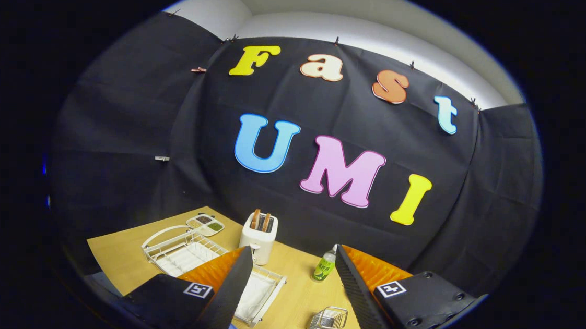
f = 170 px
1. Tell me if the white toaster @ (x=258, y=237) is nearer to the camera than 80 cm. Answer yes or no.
yes
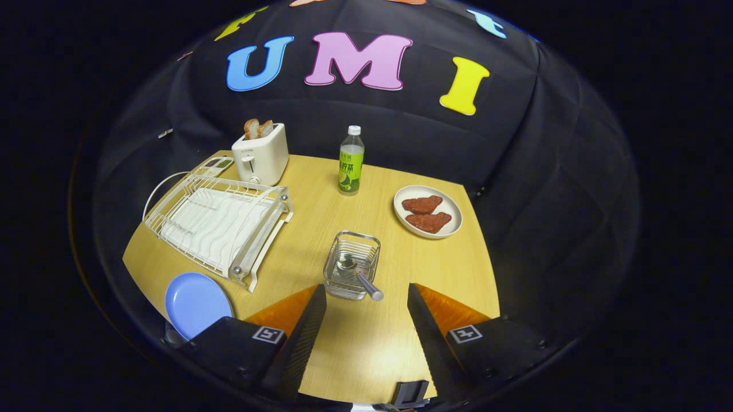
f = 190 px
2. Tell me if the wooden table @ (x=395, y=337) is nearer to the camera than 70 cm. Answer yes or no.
yes
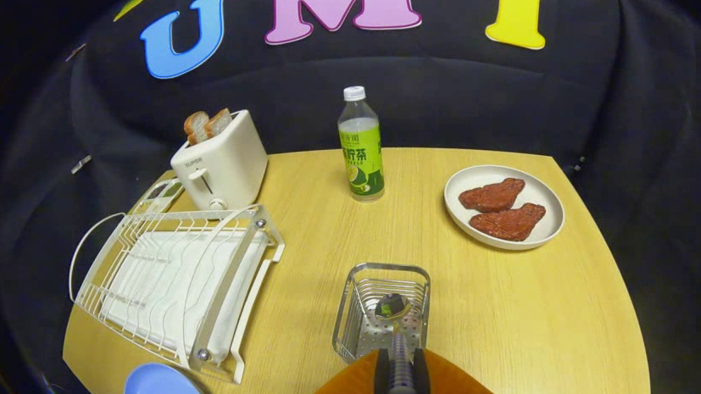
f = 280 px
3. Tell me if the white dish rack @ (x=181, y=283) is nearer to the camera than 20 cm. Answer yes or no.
no
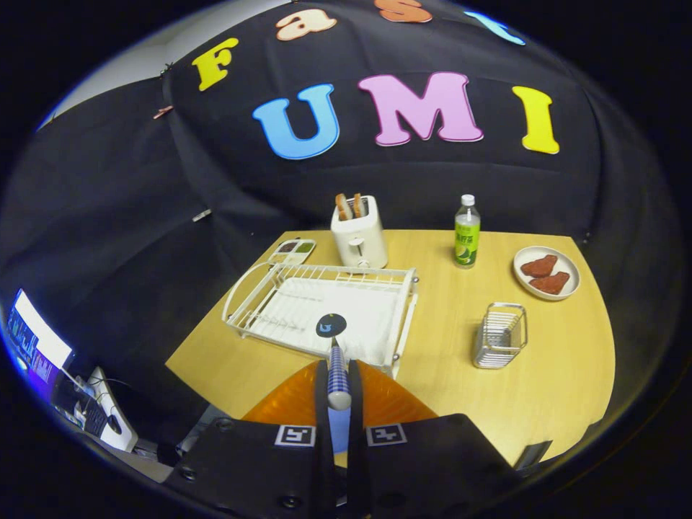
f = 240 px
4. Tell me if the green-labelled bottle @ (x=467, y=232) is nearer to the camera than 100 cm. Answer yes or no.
yes
